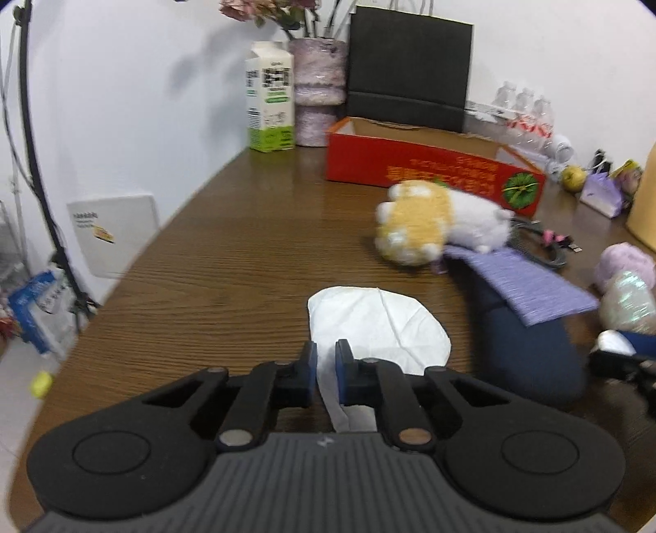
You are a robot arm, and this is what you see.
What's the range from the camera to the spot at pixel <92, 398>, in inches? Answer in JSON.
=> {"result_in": 5}
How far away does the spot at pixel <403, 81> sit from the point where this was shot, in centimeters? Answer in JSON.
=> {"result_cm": 53}
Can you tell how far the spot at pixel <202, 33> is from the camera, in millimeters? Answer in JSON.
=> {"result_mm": 543}
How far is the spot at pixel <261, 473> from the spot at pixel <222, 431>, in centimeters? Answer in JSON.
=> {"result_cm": 2}
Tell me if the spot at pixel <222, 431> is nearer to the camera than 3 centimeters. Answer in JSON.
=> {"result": false}
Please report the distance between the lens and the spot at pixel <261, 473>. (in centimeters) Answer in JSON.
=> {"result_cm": 5}
